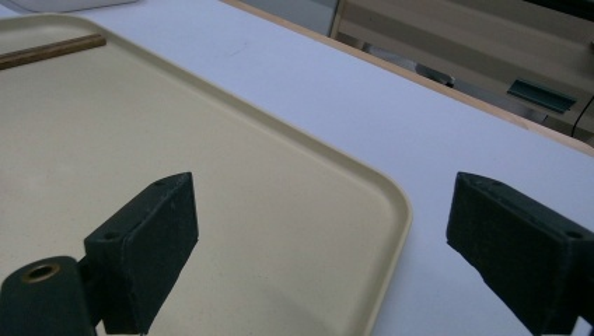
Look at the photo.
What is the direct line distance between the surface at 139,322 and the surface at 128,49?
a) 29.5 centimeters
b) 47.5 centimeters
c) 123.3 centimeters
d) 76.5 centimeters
a
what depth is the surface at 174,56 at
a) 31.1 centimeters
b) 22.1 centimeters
a
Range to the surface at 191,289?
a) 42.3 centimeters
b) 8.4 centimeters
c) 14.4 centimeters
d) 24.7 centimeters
c
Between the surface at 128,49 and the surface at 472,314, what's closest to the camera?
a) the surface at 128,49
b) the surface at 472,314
b
